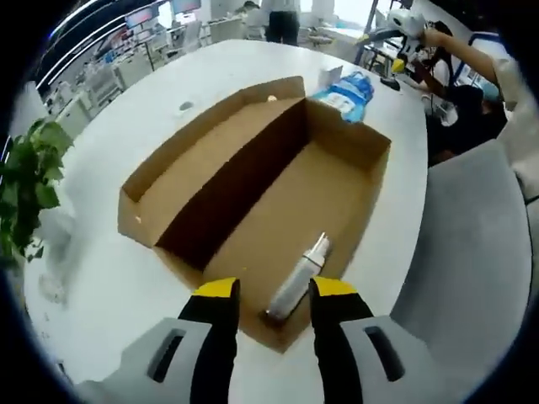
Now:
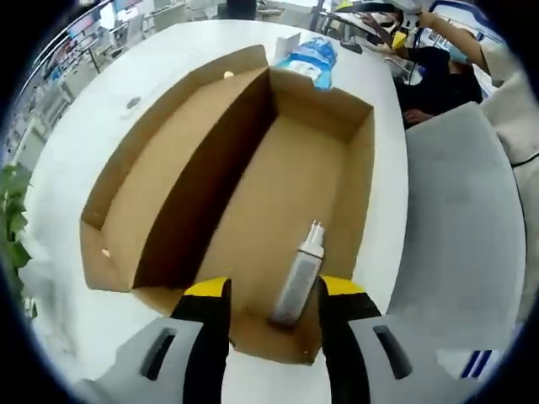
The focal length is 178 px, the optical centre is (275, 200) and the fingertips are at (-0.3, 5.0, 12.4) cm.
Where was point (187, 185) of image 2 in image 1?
[216, 187]
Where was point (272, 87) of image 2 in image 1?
[307, 115]
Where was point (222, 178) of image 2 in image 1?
[250, 186]
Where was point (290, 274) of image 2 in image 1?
[290, 275]
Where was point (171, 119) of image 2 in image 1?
[218, 128]
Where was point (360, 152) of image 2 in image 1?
[374, 180]
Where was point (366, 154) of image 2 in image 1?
[377, 181]
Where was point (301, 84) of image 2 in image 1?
[331, 116]
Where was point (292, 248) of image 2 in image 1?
[299, 255]
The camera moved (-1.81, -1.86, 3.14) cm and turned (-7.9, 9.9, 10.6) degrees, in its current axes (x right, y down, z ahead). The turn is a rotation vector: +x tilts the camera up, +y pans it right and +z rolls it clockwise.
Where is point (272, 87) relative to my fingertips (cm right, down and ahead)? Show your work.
Same point in image 1: (307, 115)
Lens distortion: too large to triangulate
Depth ≈ 21.7 cm
Right of the camera ≈ -0.5 cm
Down from the camera ≈ -16.1 cm
From the fingertips = (right, down, depth) − fingertips = (-0.5, -16.1, 21.7) − (-0.3, 5.0, 12.4) = (-0.2, -21.1, 9.3) cm
Would closing now pinch that exact spot? no
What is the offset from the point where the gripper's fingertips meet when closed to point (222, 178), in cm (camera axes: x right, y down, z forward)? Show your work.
Same point in image 1: (250, 186)
Lens distortion: too large to triangulate
Depth ≈ 20.4 cm
Right of the camera ≈ -6.3 cm
Down from the camera ≈ -2.6 cm
From the fingertips = (right, down, depth) − fingertips = (-6.3, -2.6, 20.4) − (-0.3, 5.0, 12.4) = (-6.0, -7.6, 8.0) cm
Would closing now pinch that exact spot? no
